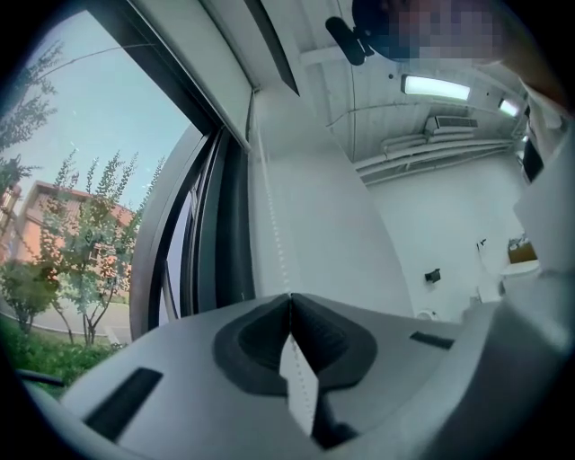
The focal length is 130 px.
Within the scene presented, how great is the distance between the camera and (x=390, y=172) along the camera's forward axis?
5.628ft

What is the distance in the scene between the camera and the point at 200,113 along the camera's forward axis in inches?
10.87

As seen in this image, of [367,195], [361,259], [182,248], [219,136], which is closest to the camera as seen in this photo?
[361,259]

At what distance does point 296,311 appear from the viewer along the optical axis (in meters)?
0.097

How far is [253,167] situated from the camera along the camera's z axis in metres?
0.327

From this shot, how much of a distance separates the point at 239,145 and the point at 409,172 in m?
2.525

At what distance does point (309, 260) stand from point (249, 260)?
0.102m

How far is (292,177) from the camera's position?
0.264 m

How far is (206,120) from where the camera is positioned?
298 millimetres

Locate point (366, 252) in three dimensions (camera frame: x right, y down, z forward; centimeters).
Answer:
(11.0, 3.4, 17.5)

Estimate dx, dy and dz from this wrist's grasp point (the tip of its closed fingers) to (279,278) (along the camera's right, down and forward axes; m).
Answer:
(-0.021, 0.027, 0.098)

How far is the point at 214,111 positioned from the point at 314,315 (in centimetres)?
49.0

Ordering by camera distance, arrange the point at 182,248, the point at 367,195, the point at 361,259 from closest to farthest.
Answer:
the point at 361,259, the point at 367,195, the point at 182,248

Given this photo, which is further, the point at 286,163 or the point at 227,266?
the point at 286,163

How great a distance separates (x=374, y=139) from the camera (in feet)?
4.749

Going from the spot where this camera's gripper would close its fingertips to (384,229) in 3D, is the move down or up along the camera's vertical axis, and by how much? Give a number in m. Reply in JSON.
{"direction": "up", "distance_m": 0.052}

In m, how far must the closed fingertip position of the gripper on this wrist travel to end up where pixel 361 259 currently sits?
0.116

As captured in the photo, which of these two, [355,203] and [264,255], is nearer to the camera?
[355,203]

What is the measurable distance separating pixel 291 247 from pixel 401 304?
0.592 feet

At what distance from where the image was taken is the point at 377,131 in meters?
1.341

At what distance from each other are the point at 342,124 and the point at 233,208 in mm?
1730

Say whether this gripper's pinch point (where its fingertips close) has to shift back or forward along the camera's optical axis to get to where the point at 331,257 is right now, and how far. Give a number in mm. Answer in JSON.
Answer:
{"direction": "forward", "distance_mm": 82}

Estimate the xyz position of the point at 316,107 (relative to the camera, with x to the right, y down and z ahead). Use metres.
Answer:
(0.298, -1.257, 1.109)

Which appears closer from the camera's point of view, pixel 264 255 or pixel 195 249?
pixel 195 249

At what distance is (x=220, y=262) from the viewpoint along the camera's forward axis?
0.206 meters

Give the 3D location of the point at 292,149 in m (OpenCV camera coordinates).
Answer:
(0.011, -0.192, 0.301)

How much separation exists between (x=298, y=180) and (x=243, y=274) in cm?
19.7
